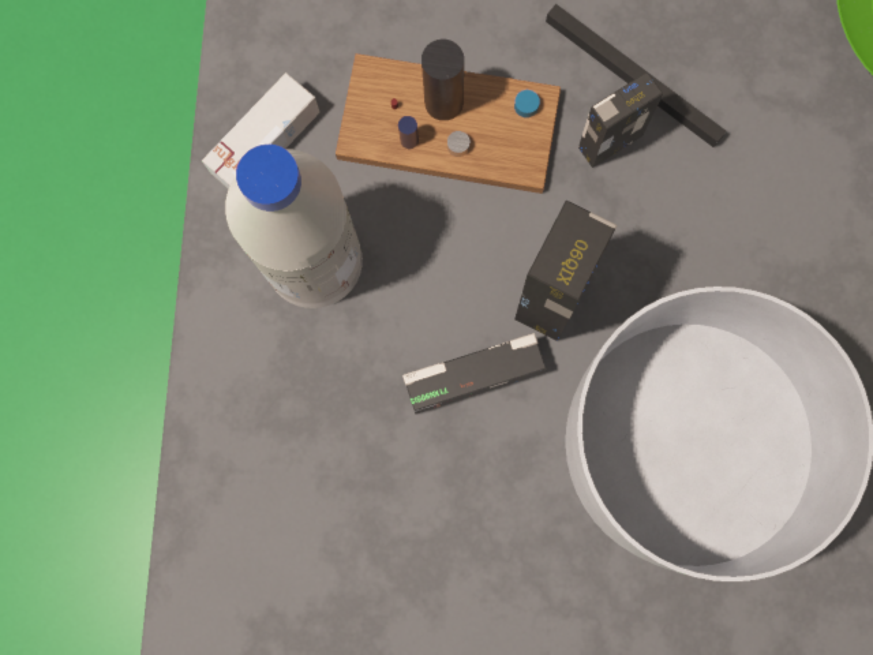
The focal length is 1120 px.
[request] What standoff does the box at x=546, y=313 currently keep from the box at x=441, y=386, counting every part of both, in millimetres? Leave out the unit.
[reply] 6
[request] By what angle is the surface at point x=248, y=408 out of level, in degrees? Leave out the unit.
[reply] 0
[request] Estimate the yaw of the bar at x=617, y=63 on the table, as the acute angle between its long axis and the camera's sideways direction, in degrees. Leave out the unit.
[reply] 39
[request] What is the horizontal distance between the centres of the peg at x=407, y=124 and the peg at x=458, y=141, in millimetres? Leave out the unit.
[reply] 32
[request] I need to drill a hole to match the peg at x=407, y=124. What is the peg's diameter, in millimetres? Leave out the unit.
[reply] 12
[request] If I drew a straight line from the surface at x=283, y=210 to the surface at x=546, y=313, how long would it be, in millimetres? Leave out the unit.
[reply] 171
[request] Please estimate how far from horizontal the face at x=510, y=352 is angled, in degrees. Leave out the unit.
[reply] 0
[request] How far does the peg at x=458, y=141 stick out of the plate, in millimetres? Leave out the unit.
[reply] 9
